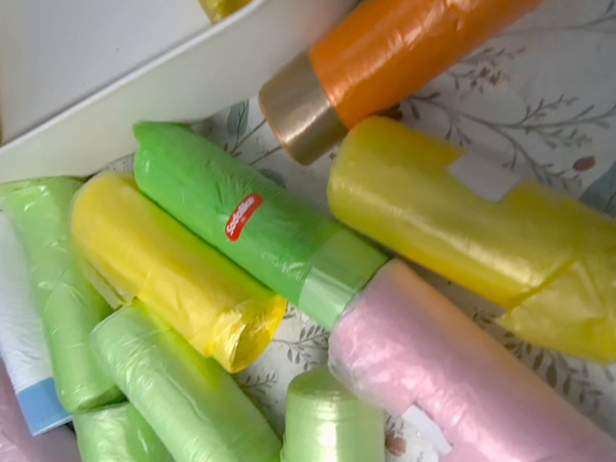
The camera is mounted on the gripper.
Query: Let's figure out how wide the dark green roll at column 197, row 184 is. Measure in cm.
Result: 4.4 cm
